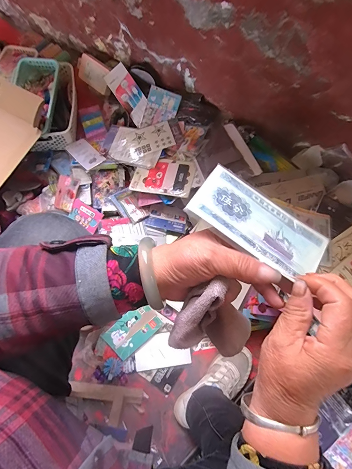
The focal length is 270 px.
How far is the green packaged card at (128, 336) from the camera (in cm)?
71.3
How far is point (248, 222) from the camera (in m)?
0.252
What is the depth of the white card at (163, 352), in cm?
72.4
